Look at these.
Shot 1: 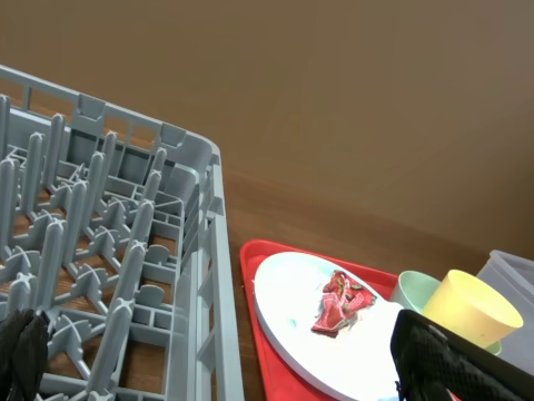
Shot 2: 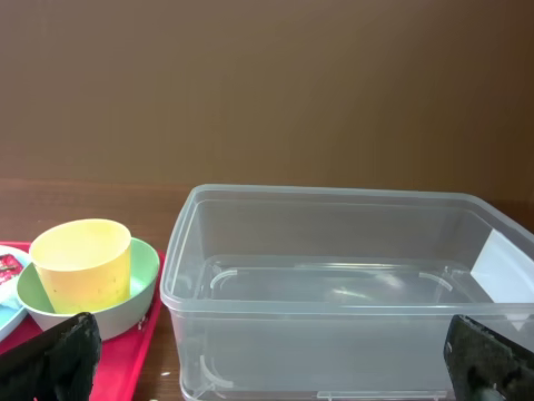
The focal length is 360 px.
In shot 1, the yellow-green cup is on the right.
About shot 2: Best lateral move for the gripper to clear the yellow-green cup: right.
